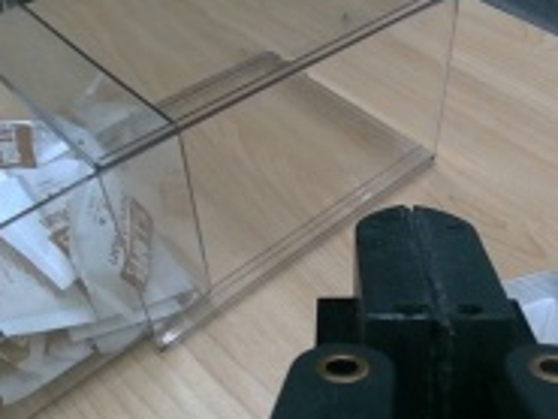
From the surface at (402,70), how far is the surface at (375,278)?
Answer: Approx. 228 mm.
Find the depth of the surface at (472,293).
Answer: Approx. 83 mm.
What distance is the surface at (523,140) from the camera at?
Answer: Approx. 381 mm.
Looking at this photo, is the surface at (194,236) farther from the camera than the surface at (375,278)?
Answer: Yes.
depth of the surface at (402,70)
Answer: Approx. 300 mm.
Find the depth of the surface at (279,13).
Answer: Approx. 424 mm.
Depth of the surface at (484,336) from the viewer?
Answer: Approx. 77 mm.
